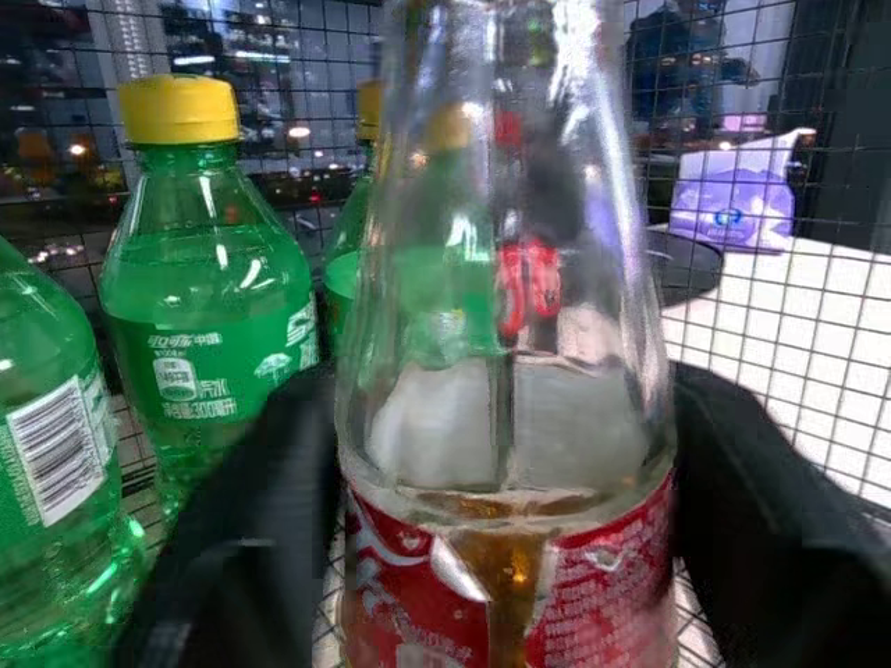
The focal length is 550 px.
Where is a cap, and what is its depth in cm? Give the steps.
Pixel: (164, 107)
Opposite edges: (123, 112), (235, 104)
Size in pixels = sqrt((235 - 123)^2 + (112 - 104)^2) = 112 px
Actual size ≈ 2.9 cm
Depth = focal length * actual size / size in pixels = 550 * 2.9 / 112 = 14.2 cm
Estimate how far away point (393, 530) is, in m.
0.067
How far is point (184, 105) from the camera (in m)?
0.145
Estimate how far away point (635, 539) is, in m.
0.066
